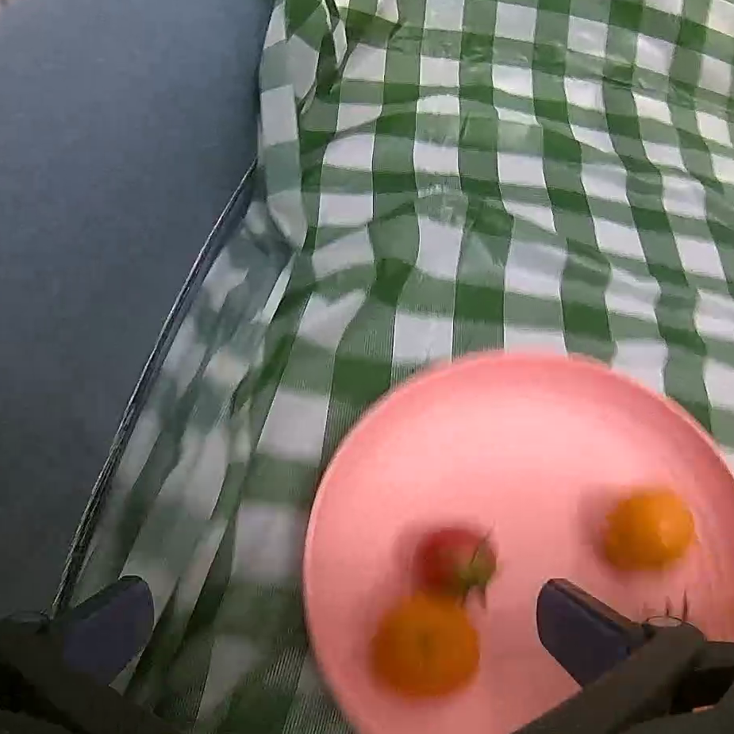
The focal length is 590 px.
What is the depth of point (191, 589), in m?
0.211
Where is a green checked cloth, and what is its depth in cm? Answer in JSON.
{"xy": [604, 134], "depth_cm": 38.1}
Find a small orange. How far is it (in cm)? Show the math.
Pixel: (428, 639)
Edge pixels: (371, 645), (478, 645)
Apparent size = 478 - 371 = 107 px
Real size ~ 3.7 cm
Distance = focal length * real size / apparent size = 590 * 3.7 / 107 = 20.4 cm
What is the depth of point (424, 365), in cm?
28.6
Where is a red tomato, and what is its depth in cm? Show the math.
Pixel: (454, 556)
Edge pixels: (415, 562), (496, 562)
Apparent size = 496 - 415 = 81 px
Real size ~ 3.1 cm
Distance = focal length * real size / apparent size = 590 * 3.1 / 81 = 22.6 cm
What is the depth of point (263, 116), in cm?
27.7
